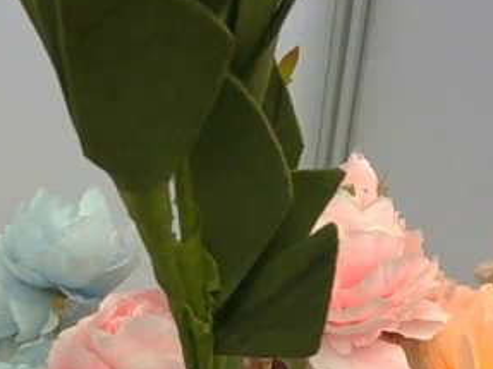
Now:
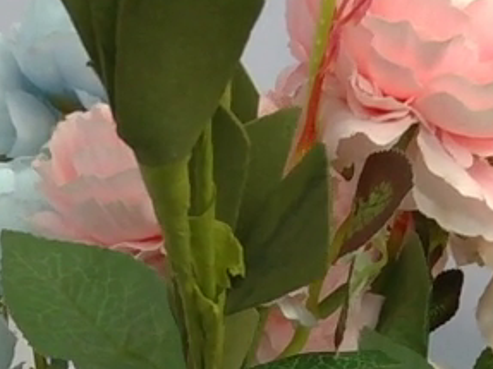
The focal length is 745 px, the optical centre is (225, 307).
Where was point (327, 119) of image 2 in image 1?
hidden
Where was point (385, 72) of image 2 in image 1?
hidden
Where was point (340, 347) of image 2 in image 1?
out of view
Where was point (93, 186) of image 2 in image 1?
out of view
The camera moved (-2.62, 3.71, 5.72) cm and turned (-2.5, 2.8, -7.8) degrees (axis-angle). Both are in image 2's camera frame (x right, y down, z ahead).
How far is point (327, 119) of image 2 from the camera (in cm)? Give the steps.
Same point in image 1: hidden, so can't triangulate
Estimated depth ≈ 15.1 cm
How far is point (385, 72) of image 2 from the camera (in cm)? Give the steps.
Same point in image 1: hidden, so can't triangulate
Estimated depth ≈ 14.5 cm
